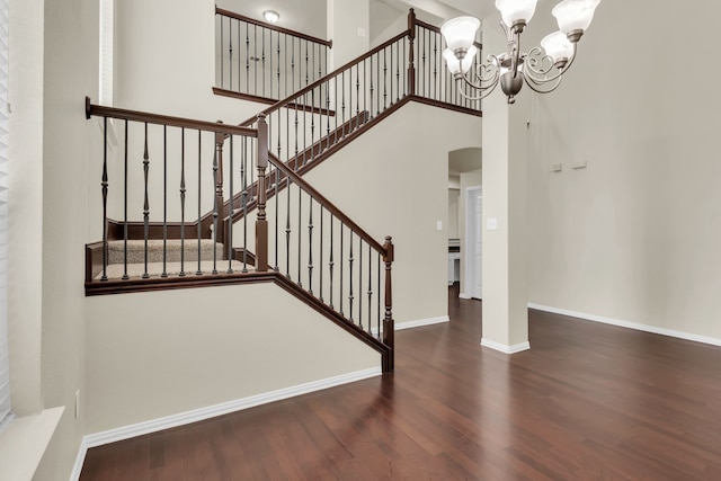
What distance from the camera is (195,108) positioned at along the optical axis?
161 inches

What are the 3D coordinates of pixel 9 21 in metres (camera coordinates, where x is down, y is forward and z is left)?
(-0.67, 1.12, 1.08)

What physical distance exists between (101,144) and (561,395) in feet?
12.6

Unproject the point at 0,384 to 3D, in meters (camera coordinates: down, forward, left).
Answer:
(0.43, 1.09, 1.07)

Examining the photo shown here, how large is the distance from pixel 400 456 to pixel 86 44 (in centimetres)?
273

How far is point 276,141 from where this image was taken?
4.39 m

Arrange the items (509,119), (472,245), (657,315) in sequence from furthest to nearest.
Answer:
1. (472,245)
2. (657,315)
3. (509,119)

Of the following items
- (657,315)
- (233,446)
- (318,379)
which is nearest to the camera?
(233,446)

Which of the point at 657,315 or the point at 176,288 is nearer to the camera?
the point at 176,288

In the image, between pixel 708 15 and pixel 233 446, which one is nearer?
pixel 233 446

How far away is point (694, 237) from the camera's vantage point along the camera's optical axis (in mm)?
3826

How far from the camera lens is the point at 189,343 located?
225cm

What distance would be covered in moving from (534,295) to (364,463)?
441 centimetres

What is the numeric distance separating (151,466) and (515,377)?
8.28 ft

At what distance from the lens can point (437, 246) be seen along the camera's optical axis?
15.3 feet

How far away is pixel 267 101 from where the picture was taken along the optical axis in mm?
4566

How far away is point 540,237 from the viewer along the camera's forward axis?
17.4 ft

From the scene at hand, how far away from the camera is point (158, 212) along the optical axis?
387 centimetres

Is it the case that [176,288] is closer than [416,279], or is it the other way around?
[176,288]

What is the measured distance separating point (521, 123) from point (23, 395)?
3.95 meters

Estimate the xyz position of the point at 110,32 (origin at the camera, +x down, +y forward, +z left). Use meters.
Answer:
(-1.93, 3.38, 2.30)

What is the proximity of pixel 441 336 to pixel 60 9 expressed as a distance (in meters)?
3.88

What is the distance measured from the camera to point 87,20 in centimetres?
191
